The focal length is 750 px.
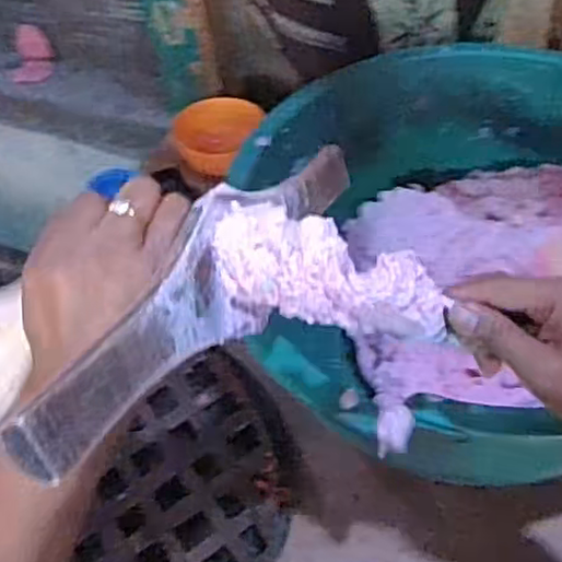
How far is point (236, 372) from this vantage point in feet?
2.28

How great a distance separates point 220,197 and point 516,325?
17.3cm

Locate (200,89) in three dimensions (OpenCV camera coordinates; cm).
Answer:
(-11.7, -28.5, 113.4)

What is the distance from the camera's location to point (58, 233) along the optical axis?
1.213 ft

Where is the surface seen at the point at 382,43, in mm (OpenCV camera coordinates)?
(114, -263, 834)

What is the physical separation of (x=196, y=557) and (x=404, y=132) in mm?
462

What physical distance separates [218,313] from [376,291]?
8.4 cm

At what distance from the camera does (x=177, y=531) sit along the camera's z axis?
0.60 metres

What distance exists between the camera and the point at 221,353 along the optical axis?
0.71 meters

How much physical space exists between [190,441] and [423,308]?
0.33m

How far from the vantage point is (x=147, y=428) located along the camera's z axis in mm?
670

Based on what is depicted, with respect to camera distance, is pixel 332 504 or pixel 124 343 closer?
pixel 124 343

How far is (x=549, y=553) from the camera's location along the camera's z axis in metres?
0.60

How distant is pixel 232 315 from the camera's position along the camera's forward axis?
36.1cm

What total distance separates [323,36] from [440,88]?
0.613ft

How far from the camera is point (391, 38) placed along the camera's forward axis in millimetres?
822

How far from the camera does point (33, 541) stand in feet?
1.24

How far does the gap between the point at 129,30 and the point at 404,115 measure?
0.67 meters

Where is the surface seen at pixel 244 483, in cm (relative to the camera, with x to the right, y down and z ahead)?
(-2.9, 17.1, 62.2)
